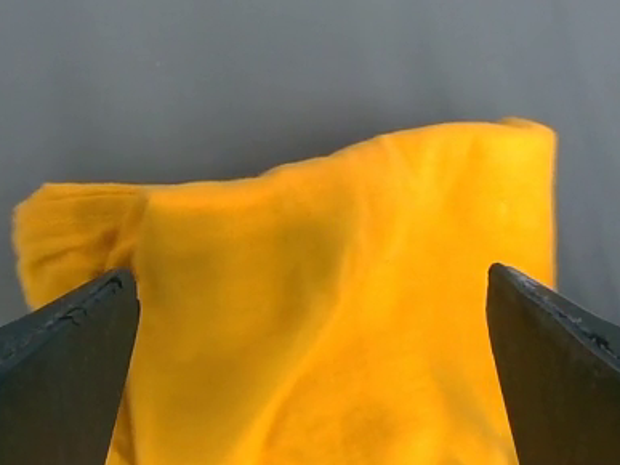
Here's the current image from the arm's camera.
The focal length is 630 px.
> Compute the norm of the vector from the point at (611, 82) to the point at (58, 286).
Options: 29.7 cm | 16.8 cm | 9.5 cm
29.7 cm
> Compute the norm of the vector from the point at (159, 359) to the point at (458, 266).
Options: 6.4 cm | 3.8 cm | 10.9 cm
10.9 cm
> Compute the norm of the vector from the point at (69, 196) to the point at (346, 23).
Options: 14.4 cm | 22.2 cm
14.4 cm
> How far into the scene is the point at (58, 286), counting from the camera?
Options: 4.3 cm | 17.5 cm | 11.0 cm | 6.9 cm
17.5 cm
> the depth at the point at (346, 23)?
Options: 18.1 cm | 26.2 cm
26.2 cm
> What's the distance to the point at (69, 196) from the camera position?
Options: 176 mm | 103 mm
176 mm
